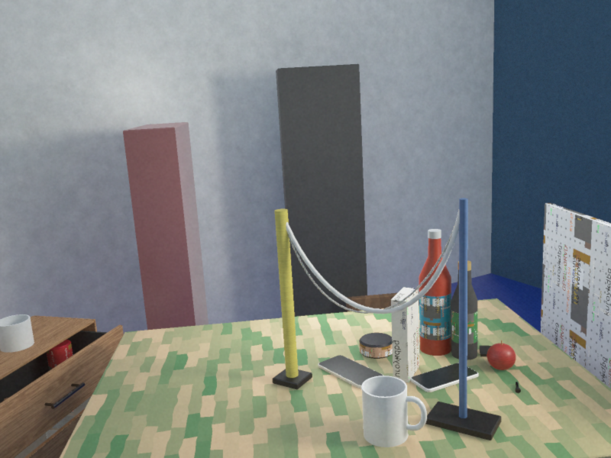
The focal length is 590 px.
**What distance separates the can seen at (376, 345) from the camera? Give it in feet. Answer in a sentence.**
The depth of the can seen at (376, 345) is 4.6 feet.

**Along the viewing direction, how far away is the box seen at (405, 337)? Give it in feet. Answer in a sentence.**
The box seen at (405, 337) appears at a camera distance of 4.2 feet.

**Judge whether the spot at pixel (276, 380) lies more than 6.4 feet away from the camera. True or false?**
false

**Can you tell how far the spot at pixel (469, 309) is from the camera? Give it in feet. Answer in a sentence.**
The scene depth at the spot at pixel (469, 309) is 4.4 feet.

